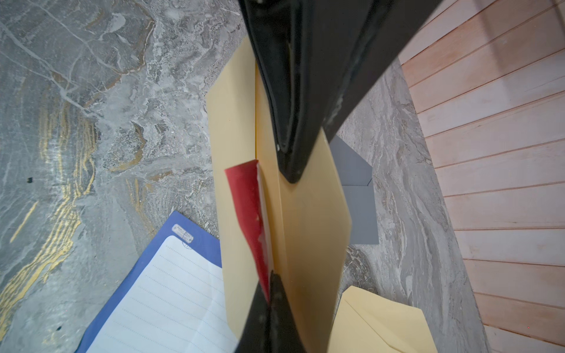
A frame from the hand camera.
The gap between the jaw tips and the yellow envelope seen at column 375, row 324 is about 303 mm.
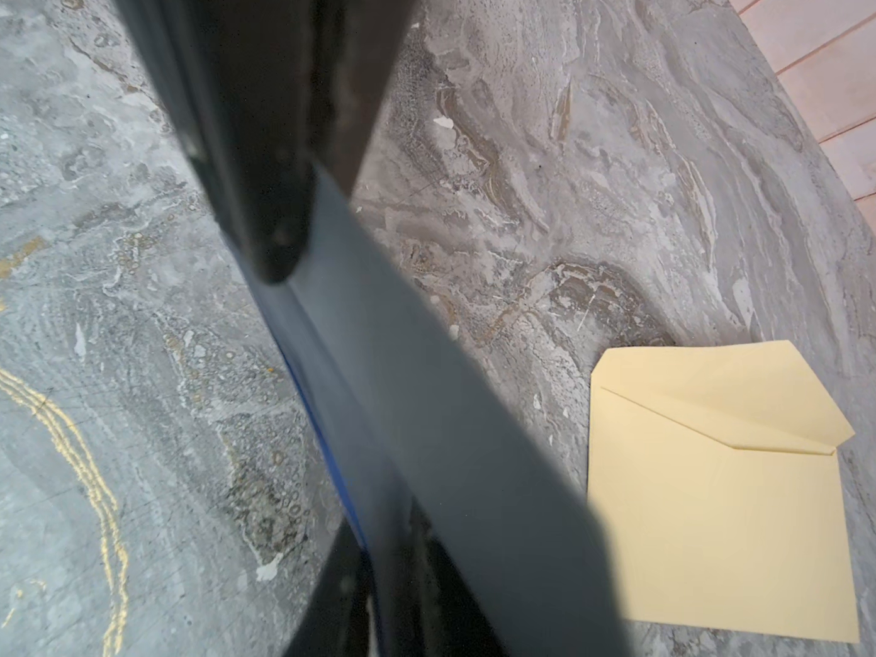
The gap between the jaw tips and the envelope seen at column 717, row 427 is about 274 mm.
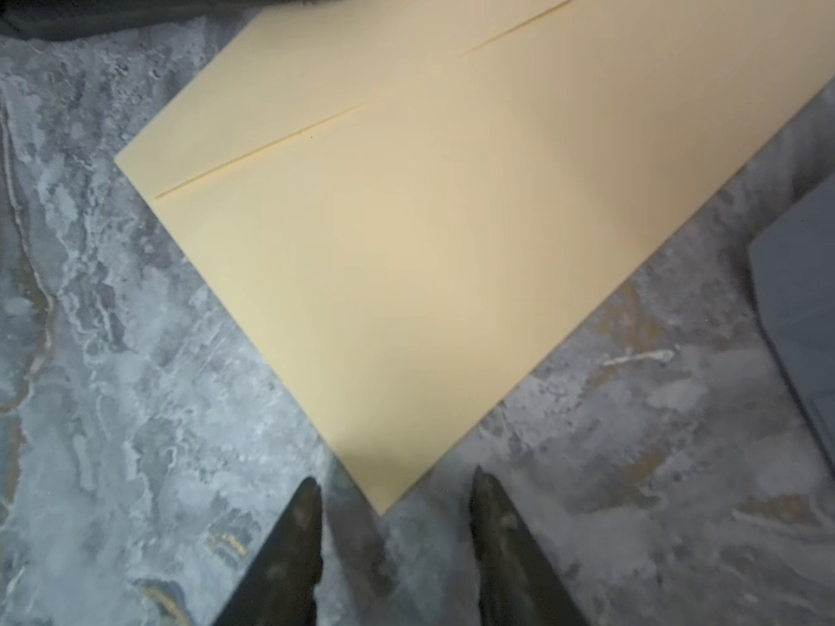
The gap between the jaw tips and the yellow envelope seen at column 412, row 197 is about 65 mm.
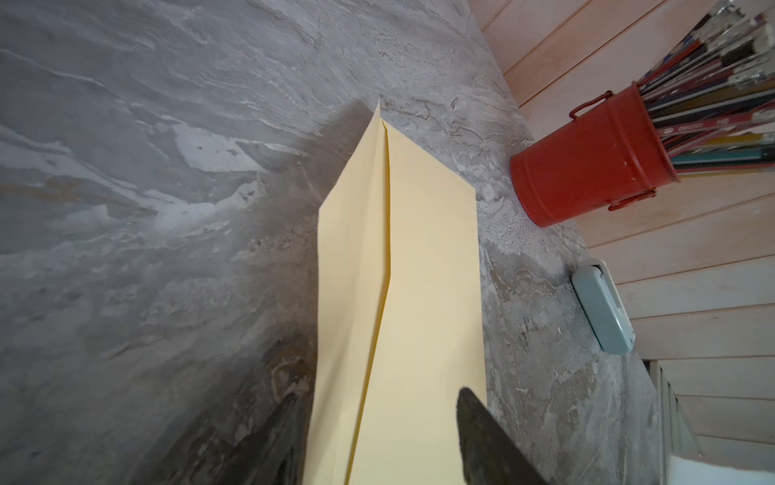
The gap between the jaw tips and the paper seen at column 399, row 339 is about 58 mm.
